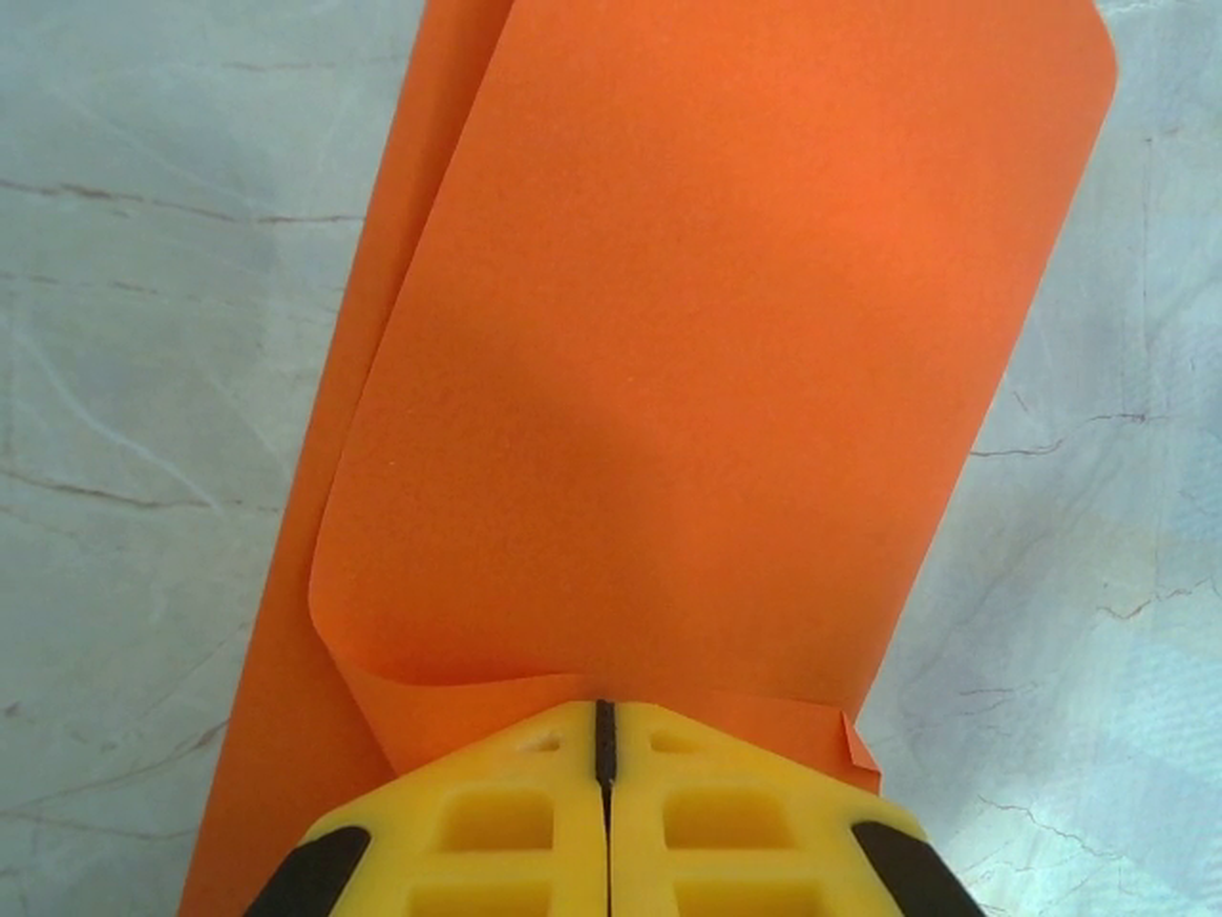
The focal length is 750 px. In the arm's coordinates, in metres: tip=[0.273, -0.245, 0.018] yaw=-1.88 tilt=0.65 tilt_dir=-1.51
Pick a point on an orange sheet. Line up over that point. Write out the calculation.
Orange sheet: at (694, 342)
Spot straight below the gripper: (596, 736)
Gap right in the picture ≈ 0.014 m
Gap up in the picture ≈ 0.049 m
Picture right, in the arm's axes = (cos(yaw), sin(yaw)) = (cos(-1.88), sin(-1.88)) = (-0.304, -0.953)
Picture up, in the arm's axes = (-sin(yaw), cos(yaw)) = (0.953, -0.304)
Move = gap right × picture right + gap up × picture up = 0.014 × (-0.304, -0.953) + 0.049 × (0.953, -0.304) = (0.042, -0.028) m
New position = tip + move = (0.273, -0.245) + (0.042, -0.028) = (0.315, -0.273) m
Length of the move = √(0.042² + (-0.028)²) = 0.050 m
Already lined up (within 0.02 m)? 0.050 ≥ 0.02, so no
